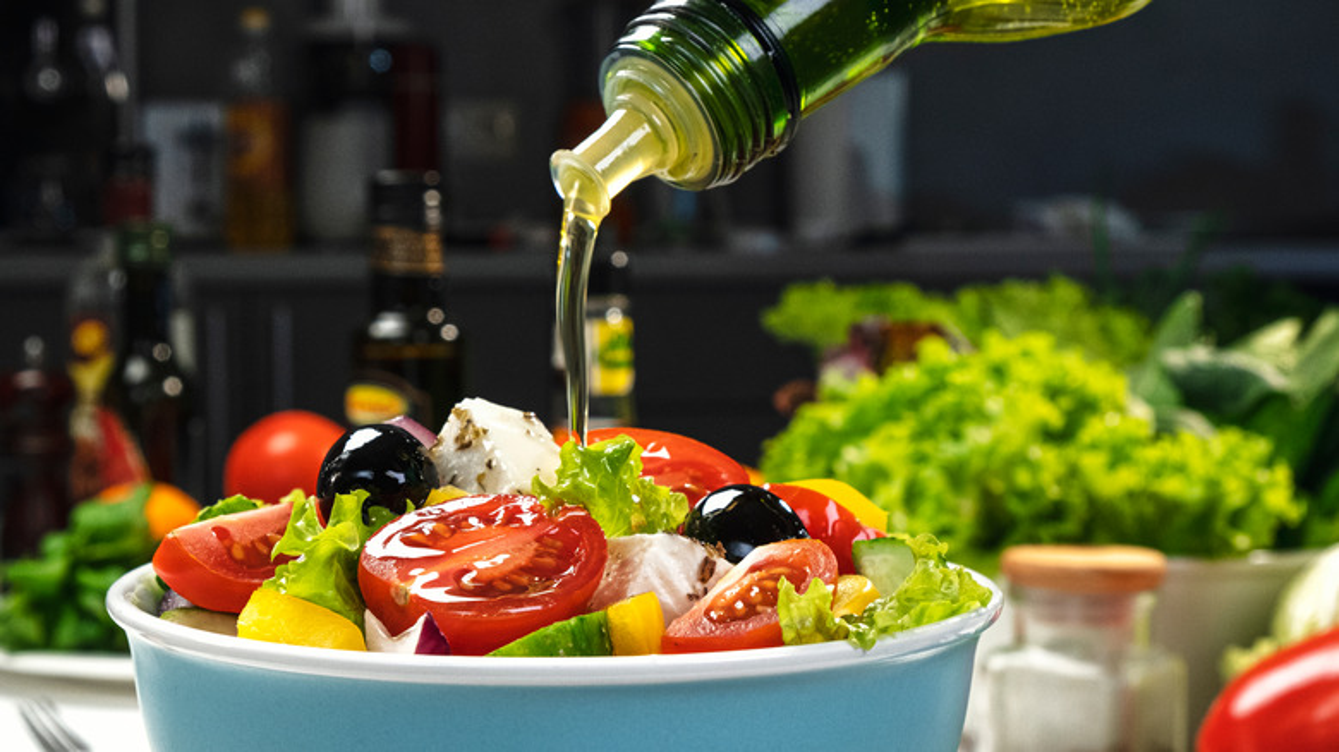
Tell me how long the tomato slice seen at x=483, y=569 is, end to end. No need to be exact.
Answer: 5 cm
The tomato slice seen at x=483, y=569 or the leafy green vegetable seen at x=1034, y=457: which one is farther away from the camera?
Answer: the leafy green vegetable
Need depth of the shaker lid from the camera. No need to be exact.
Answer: 65 cm
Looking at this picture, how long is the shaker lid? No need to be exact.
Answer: 5 cm
